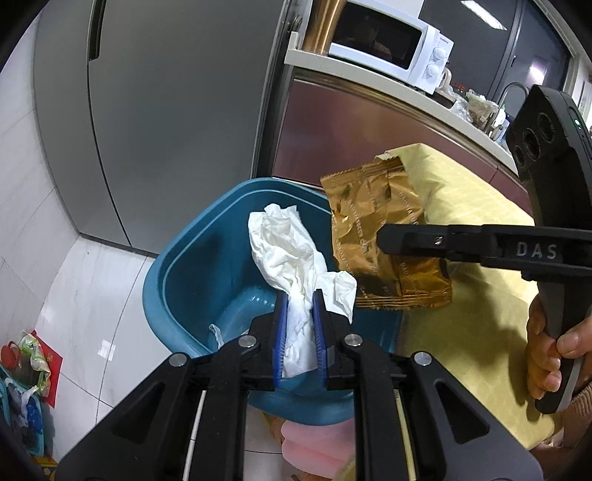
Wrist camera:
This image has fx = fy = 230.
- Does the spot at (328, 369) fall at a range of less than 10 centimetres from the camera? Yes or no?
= yes
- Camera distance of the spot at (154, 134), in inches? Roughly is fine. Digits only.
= 16
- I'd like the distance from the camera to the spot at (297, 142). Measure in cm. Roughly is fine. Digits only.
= 55
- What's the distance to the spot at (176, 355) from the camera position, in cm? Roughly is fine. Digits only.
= 6
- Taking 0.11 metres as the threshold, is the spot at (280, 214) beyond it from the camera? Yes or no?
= yes
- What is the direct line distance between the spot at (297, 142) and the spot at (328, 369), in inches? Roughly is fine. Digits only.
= 22
